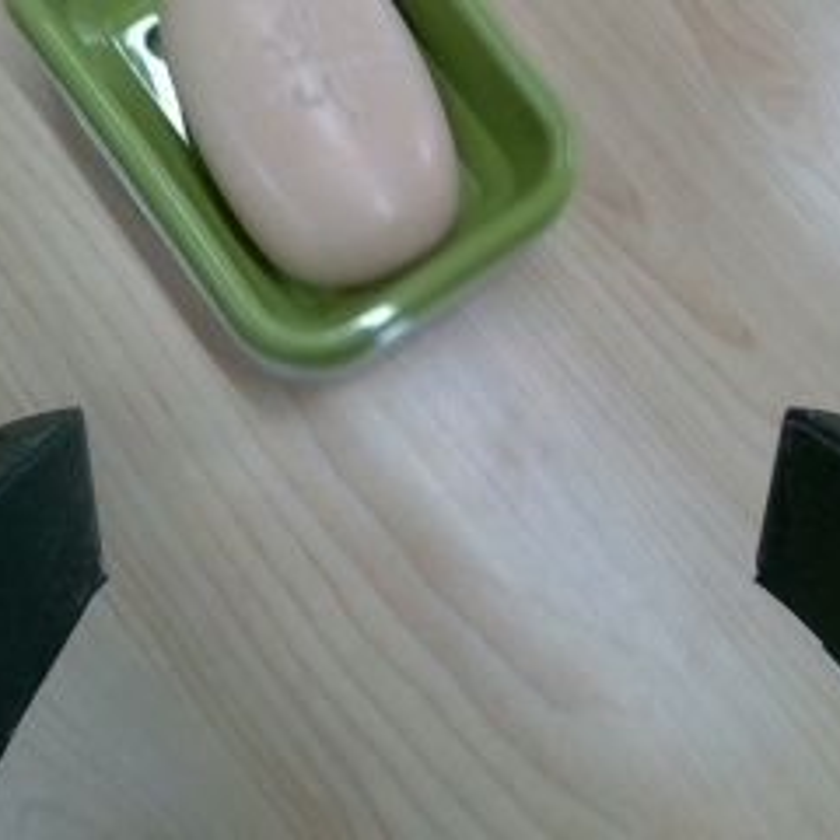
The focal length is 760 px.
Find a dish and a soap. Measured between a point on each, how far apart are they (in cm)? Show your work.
Dish: at (523, 148), depth ≈ 18.6 cm
Soap: at (313, 124), depth ≈ 17.0 cm
Offset in the image plane ≈ 5.0 cm
Depth offset = 18.6 − 17.0 = 1.6 cm
Distance = √(offset in the image plane² + depth offset²) = √(5.0² + 1.6²) = 5.2 cm
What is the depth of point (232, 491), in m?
0.20
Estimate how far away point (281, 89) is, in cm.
17.0
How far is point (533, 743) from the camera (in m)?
0.19
